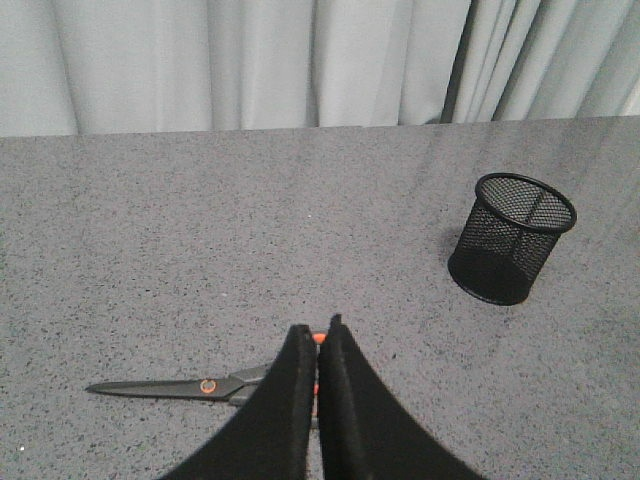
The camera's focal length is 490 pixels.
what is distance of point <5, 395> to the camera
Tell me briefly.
Along the camera's viewing axis, point <5, 395> is 32.7 centimeters out.
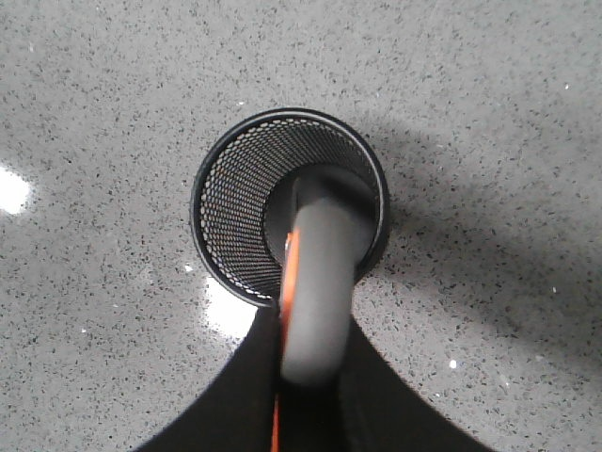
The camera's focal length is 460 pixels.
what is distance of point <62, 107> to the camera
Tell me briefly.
Along the camera's viewing axis, point <62, 107> is 34.4 centimeters out.
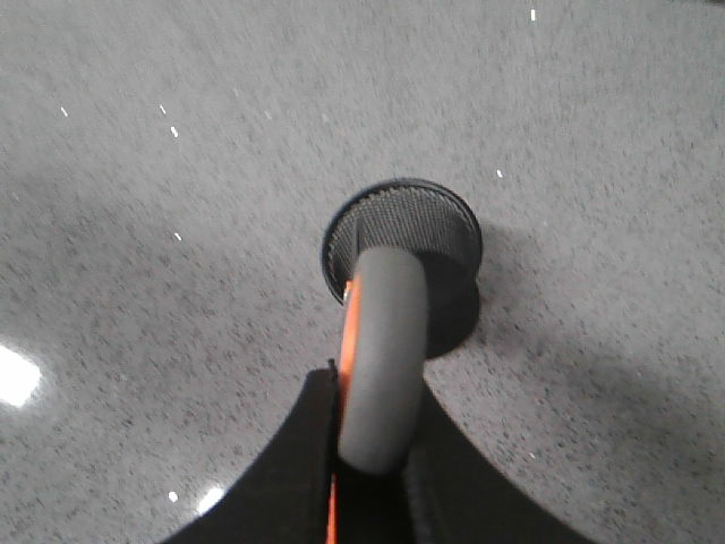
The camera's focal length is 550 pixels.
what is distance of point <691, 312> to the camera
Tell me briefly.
Along the camera's viewing axis, point <691, 312> is 35.0 centimeters out.
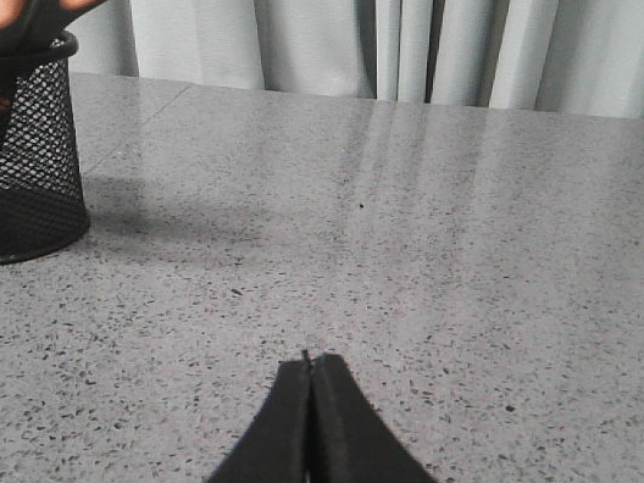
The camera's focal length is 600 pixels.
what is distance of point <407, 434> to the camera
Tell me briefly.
Along the camera's viewing axis, point <407, 434> is 20.6 centimeters out.
